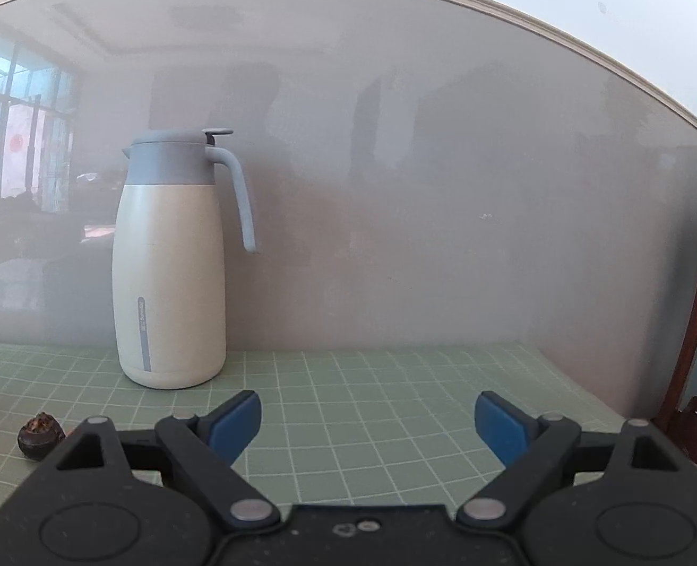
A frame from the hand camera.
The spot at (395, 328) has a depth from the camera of 0.548 metres.
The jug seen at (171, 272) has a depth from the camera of 0.350 metres.
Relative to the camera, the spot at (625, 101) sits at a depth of 0.563 metres.
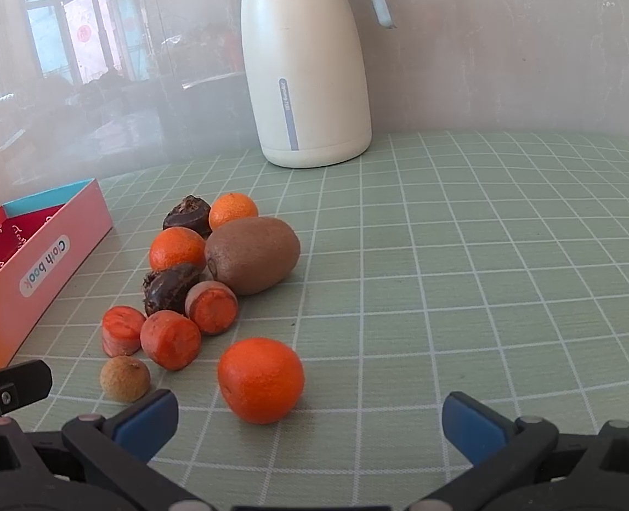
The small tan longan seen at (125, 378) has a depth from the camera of 0.187 metres.
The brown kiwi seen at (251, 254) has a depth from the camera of 0.236 metres.
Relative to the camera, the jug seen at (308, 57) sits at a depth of 0.366 metres.
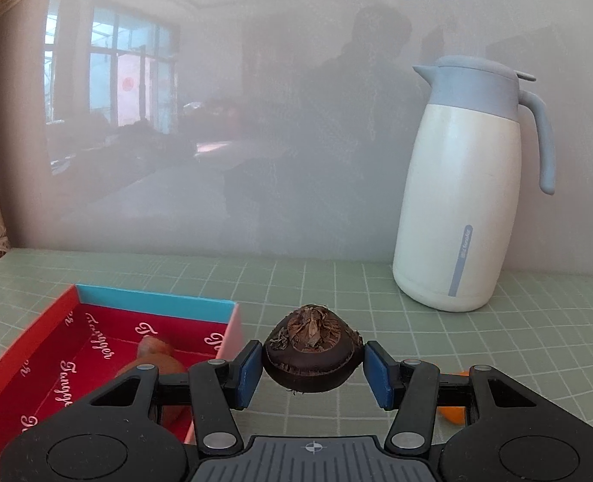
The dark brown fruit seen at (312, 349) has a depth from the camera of 0.127 metres.
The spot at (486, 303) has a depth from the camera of 0.318 metres.
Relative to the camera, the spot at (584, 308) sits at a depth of 0.294 metres.
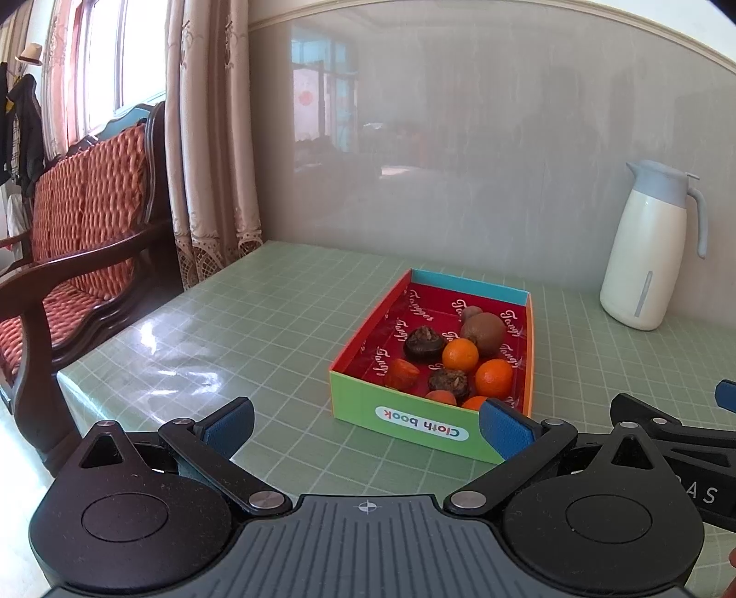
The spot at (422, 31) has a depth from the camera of 0.445 metres.
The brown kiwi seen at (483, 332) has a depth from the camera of 0.359 metres.
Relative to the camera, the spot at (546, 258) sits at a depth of 0.558 metres.
